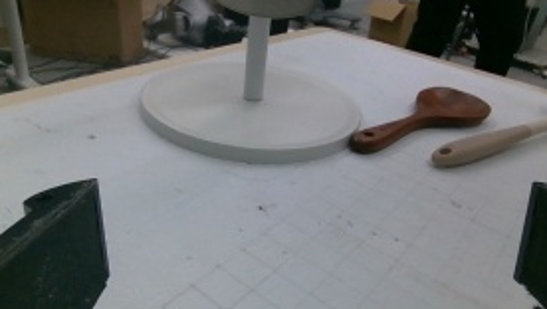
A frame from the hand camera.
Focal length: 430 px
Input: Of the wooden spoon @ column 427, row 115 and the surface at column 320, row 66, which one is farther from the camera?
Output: The surface at column 320, row 66
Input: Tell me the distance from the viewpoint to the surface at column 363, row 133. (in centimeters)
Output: 37.3 centimeters
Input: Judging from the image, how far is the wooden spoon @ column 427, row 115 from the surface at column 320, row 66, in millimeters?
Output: 189 millimeters
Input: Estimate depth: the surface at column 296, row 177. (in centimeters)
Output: 32.2 centimeters
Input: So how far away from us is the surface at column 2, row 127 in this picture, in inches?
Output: 13.2 inches
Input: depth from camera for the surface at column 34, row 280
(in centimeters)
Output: 6.4 centimeters
